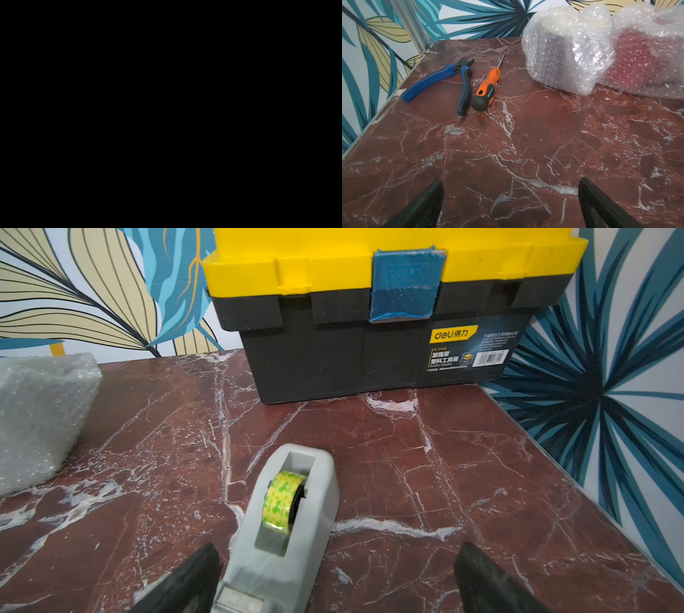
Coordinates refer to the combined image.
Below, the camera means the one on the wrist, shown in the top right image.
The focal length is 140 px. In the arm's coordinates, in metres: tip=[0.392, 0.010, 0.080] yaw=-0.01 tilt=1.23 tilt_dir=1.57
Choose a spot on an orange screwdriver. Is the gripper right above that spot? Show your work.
Orange screwdriver: pixel (485, 89)
Where the gripper would land: (511, 204)
Gap right in the image ~ -0.038 m
Gap up in the image ~ 0.138 m
Image right, in the arm's axes = (cos(yaw), sin(yaw)) = (cos(-0.01), sin(-0.01)) = (1.000, -0.010)
Image up, in the arm's axes = (-sin(yaw), cos(yaw)) = (0.010, 1.000)
Move = gap right * image right + gap up * image up = -0.038 * (1.000, -0.010) + 0.138 * (0.010, 1.000) = (-0.037, 0.138) m
New position = tip + move = (0.392, 0.010) + (-0.037, 0.138) = (0.355, 0.148) m
Distance to move = sqrt((-0.037)**2 + 0.138**2) = 0.143 m
Lined up (within 0.02 m)? 0.143 >= 0.02, so no
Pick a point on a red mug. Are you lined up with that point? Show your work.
Red mug: pixel (637, 65)
Where the gripper would land: (511, 204)
Gap right in the image ~ 0.183 m
Gap up in the image ~ 0.145 m
Image right, in the arm's axes = (cos(yaw), sin(yaw)) = (cos(-0.01), sin(-0.01)) = (1.000, -0.010)
Image up, in the arm's axes = (-sin(yaw), cos(yaw)) = (0.010, 1.000)
Move = gap right * image right + gap up * image up = 0.183 * (1.000, -0.010) + 0.145 * (0.010, 1.000) = (0.184, 0.143) m
New position = tip + move = (0.392, 0.010) + (0.184, 0.143) = (0.576, 0.153) m
Distance to move = sqrt(0.184**2 + 0.143**2) = 0.233 m
Lined up (within 0.02 m)? 0.233 >= 0.02, so no
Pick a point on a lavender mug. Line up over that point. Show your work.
Lavender mug: pixel (552, 55)
Where the gripper would land: (511, 204)
Gap right in the image ~ 0.060 m
Gap up in the image ~ 0.150 m
Image right, in the arm's axes = (cos(yaw), sin(yaw)) = (cos(-0.01), sin(-0.01)) = (1.000, -0.010)
Image up, in the arm's axes = (-sin(yaw), cos(yaw)) = (0.010, 1.000)
Move = gap right * image right + gap up * image up = 0.060 * (1.000, -0.010) + 0.150 * (0.010, 1.000) = (0.061, 0.149) m
New position = tip + move = (0.392, 0.010) + (0.061, 0.149) = (0.453, 0.159) m
Distance to move = sqrt(0.061**2 + 0.149**2) = 0.161 m
Lined up before moving (within 0.02 m)? 0.161 >= 0.02, so no
